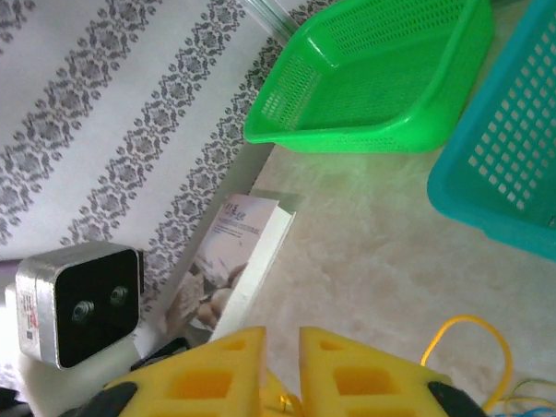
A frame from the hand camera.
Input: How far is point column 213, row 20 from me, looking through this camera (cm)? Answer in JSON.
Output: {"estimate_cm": 69.0}
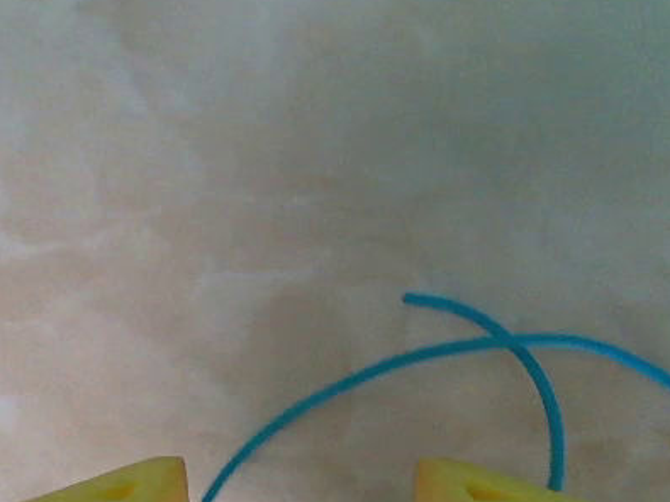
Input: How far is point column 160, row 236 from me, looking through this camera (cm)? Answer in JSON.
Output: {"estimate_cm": 11.7}
